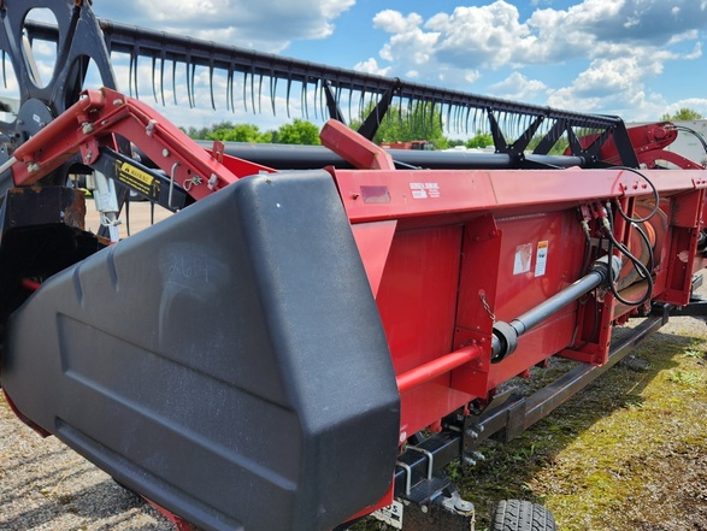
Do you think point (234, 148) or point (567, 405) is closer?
point (234, 148)

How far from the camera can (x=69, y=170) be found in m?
2.18

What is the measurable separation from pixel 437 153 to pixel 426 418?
2509mm

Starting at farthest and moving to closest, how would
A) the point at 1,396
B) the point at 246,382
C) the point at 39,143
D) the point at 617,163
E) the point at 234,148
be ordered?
the point at 617,163, the point at 1,396, the point at 234,148, the point at 39,143, the point at 246,382

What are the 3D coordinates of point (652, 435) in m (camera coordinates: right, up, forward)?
(1.80, -1.02, 3.86)

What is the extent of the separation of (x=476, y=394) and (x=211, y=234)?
1279 mm

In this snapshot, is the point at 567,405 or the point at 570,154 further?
the point at 570,154

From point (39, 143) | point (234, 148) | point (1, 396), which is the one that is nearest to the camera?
point (39, 143)

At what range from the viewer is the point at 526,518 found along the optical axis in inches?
84.5

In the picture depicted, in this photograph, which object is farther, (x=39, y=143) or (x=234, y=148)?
(x=234, y=148)

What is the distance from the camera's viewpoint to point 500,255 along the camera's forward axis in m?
2.30

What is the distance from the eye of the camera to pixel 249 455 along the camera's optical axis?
4.36 feet

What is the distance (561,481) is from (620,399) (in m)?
1.41

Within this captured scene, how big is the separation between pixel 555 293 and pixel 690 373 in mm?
2712

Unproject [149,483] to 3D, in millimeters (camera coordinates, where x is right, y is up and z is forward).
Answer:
(-486, -521, 1557)

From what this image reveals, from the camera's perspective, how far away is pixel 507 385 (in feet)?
15.7

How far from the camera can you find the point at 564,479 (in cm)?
333

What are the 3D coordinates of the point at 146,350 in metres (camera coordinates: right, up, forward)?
(-0.48, -0.20, 1.51)

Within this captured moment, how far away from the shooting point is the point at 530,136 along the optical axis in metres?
5.24

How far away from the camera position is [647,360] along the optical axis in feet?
17.6

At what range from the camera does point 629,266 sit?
138 inches

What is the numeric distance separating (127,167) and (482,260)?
3.84 feet

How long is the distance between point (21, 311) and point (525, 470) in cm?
257
